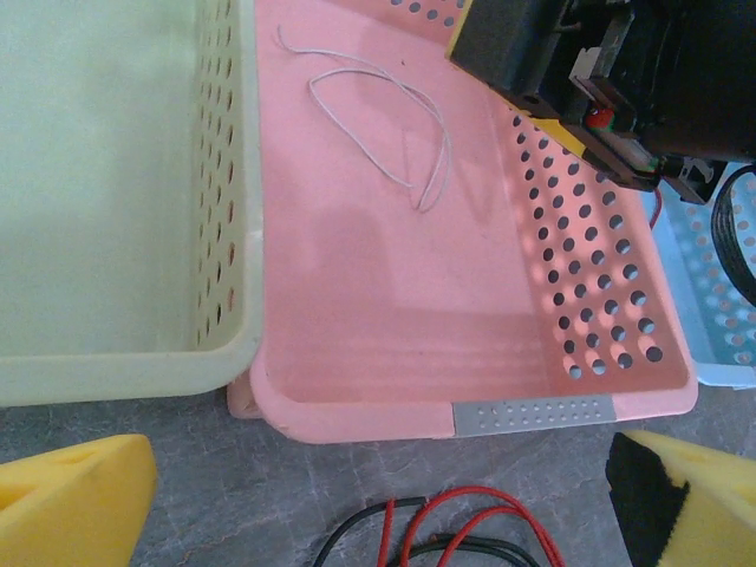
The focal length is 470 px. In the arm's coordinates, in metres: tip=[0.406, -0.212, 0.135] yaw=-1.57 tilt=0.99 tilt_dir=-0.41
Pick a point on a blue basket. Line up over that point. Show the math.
Blue basket: pixel (717, 319)
Where the gripper would land: (232, 474)
Offset right in the picture ≈ 0.381 m
Offset up in the picture ≈ 0.124 m
Picture right, in the arm's axes = (cos(yaw), sin(yaw)) = (cos(-1.57), sin(-1.57)) = (0.001, -1.000)
Picture up, in the arm's axes = (-sin(yaw), cos(yaw)) = (1.000, 0.001)
Move = offset right · picture right + offset up · picture up = 0.381 · (0.001, -1.000) + 0.124 · (1.000, 0.001) = (0.124, -0.381) m
New position = tip + move = (0.406, -0.212) + (0.124, -0.381) = (0.530, -0.593) m
Length of the move = √(0.124² + (-0.381)²) = 0.401 m
Lined up before the move (within 0.02 m)? 0.401 ≥ 0.02, so no
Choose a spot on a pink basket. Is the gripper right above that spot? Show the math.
Pink basket: pixel (504, 310)
Where the gripper would land: (232, 474)
Offset right in the picture ≈ 0.153 m
Offset up in the picture ≈ 0.096 m
Picture right, in the arm's axes = (cos(yaw), sin(yaw)) = (cos(-1.57), sin(-1.57)) = (0.001, -1.000)
Picture up, in the arm's axes = (-sin(yaw), cos(yaw)) = (1.000, 0.001)
Move = offset right · picture right + offset up · picture up = 0.153 · (0.001, -1.000) + 0.096 · (1.000, 0.001) = (0.096, -0.153) m
New position = tip + move = (0.406, -0.212) + (0.096, -0.153) = (0.502, -0.365) m
Length of the move = √(0.096² + (-0.153)²) = 0.181 m
Lined up (within 0.02 m)? 0.181 ≥ 0.02, so no
